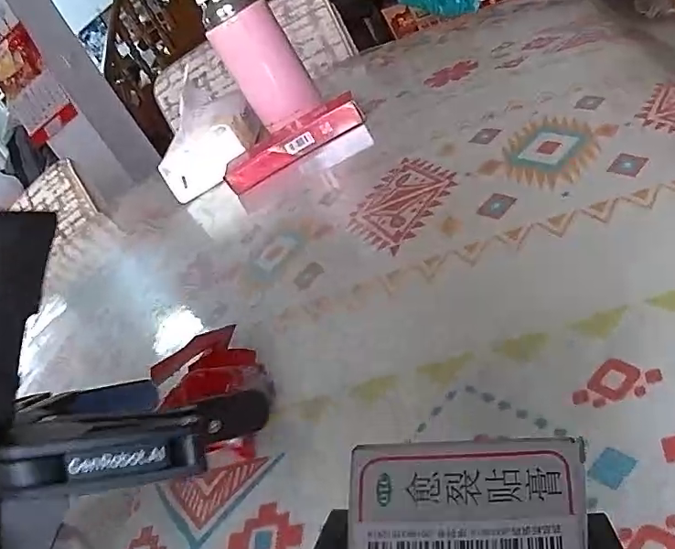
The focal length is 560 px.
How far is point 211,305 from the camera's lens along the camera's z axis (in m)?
0.379

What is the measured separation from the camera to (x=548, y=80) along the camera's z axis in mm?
382

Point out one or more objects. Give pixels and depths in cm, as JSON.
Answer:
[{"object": "barcoded box", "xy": [468, 524], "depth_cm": 9.5}]

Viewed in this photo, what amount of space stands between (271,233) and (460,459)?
0.323 meters

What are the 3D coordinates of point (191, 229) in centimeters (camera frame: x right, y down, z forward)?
(-14.2, -4.7, 53.2)

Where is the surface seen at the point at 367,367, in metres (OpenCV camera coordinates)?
(0.013, 0.040, 0.243)

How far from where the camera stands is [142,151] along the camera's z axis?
3.202 metres

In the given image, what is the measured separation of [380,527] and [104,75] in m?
3.689

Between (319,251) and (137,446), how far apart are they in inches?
7.56

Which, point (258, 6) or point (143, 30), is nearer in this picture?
point (258, 6)

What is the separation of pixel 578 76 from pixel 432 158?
12.8cm

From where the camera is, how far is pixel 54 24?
2688mm

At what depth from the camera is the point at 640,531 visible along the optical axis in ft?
0.415

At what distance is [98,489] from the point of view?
173 mm

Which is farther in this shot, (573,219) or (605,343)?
(573,219)

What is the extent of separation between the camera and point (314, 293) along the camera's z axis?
31.5 cm

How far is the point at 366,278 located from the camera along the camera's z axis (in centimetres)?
29.6
